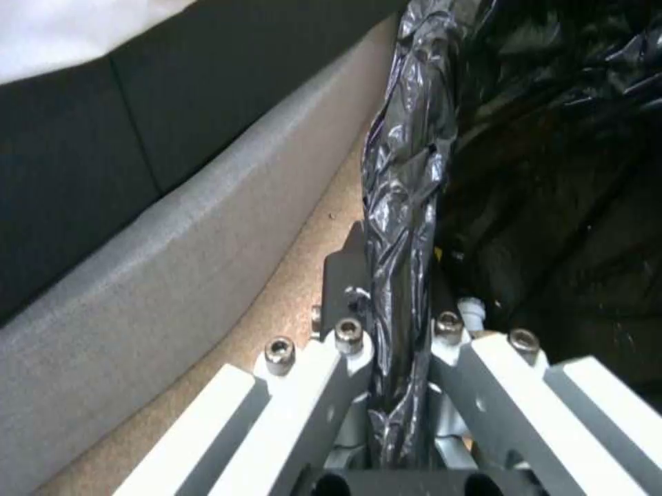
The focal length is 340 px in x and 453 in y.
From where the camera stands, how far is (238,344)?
0.464m

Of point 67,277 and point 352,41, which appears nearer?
point 67,277

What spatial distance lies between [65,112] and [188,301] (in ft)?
0.611

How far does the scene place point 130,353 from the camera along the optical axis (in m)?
0.350

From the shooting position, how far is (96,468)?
37.3 centimetres

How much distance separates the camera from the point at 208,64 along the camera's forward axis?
0.341 m

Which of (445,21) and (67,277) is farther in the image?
(67,277)

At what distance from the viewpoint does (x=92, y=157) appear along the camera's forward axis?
0.906ft

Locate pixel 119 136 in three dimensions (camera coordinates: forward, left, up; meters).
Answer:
(0.290, 0.183, 0.075)

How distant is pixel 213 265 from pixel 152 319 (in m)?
0.079

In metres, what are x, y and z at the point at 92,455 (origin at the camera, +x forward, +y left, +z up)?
(0.380, 0.272, -0.177)

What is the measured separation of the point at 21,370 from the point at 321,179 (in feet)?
1.453

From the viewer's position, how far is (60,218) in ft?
0.886

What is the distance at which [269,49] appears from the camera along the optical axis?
0.406 m

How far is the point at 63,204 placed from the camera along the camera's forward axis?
0.882 ft

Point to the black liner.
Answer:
(403, 207)

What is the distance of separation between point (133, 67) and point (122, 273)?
13.9 cm

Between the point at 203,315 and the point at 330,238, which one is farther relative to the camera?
the point at 330,238
